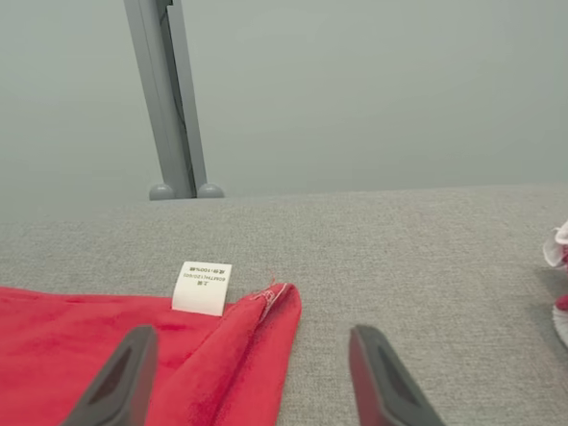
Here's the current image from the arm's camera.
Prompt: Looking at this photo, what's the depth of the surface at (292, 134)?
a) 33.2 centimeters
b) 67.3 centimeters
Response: b

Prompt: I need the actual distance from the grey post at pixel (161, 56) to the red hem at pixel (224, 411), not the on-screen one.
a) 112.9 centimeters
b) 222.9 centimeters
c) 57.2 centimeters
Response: c

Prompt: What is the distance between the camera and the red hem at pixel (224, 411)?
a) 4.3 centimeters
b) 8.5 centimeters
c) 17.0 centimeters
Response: c

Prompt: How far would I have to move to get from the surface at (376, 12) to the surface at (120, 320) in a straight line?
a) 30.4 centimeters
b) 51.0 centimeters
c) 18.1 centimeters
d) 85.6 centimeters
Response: b

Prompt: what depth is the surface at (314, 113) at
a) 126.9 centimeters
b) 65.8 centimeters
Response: b

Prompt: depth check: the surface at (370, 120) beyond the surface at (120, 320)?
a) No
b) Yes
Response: b

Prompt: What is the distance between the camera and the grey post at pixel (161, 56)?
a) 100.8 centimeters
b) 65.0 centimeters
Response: b

